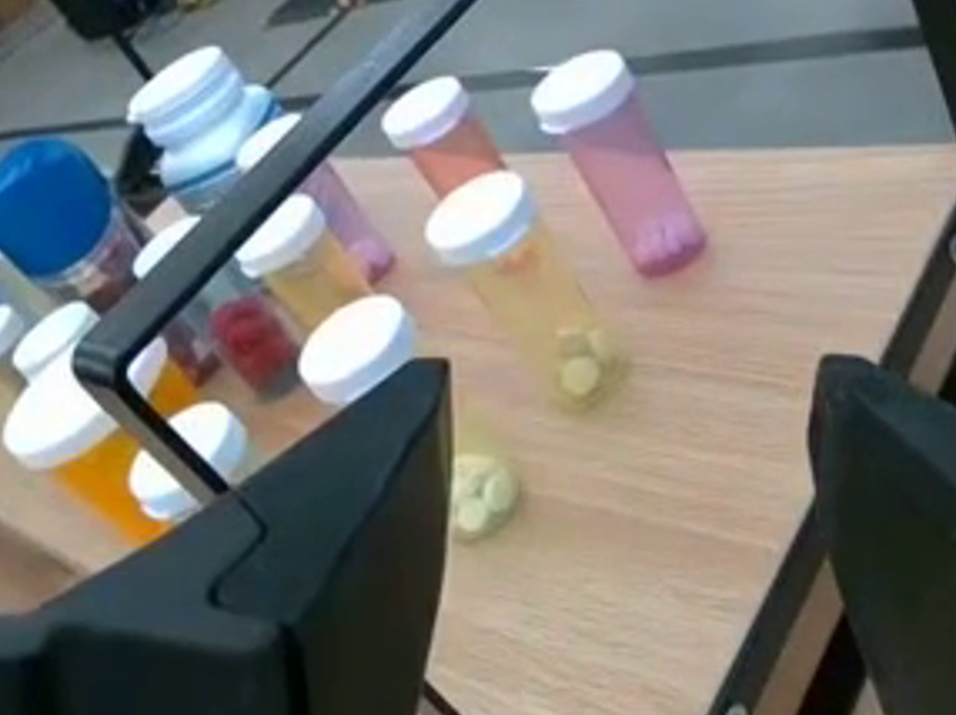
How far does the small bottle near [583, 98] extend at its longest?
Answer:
6.3cm
